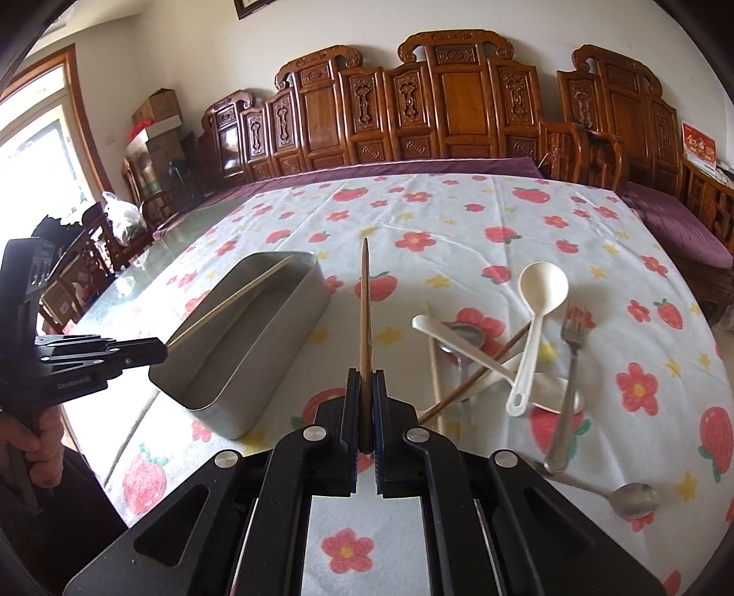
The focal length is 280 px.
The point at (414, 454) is 11.7 cm above the table.
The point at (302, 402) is 0.0 cm above the table.
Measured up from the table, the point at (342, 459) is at 12.3 cm.
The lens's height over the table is 20.1 cm.
